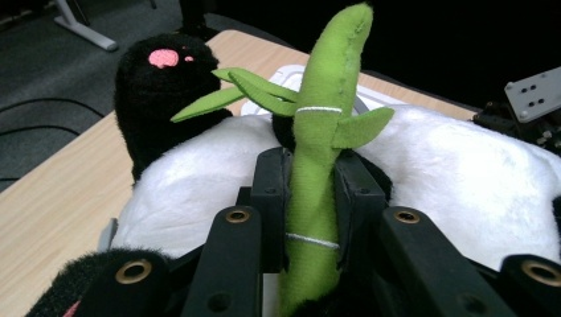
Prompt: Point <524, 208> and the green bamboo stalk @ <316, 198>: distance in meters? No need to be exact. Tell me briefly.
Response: Straight-line distance, point <524, 208> to the green bamboo stalk @ <316, 198>: 0.07 metres.

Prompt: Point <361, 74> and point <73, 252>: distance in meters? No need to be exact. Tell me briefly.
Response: Straight-line distance, point <361, 74> to point <73, 252>: 0.47 metres.

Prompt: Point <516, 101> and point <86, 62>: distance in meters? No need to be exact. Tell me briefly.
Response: Straight-line distance, point <516, 101> to point <86, 62>: 1.85 metres.

